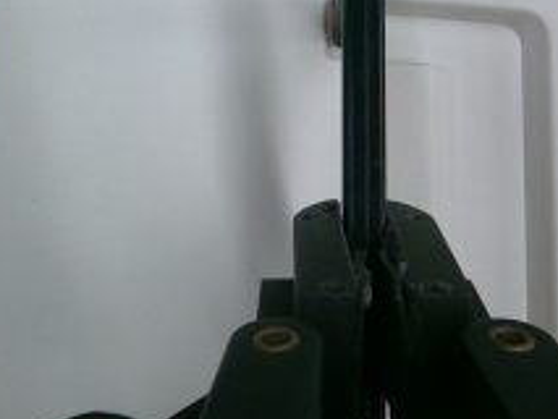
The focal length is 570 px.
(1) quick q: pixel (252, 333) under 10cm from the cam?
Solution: Yes
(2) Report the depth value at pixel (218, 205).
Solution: 16.7cm
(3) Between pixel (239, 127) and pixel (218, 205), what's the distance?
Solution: 2.4cm
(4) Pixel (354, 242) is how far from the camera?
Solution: 9.9cm
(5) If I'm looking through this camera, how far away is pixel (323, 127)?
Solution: 17.2cm
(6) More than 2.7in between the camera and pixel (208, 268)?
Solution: Yes
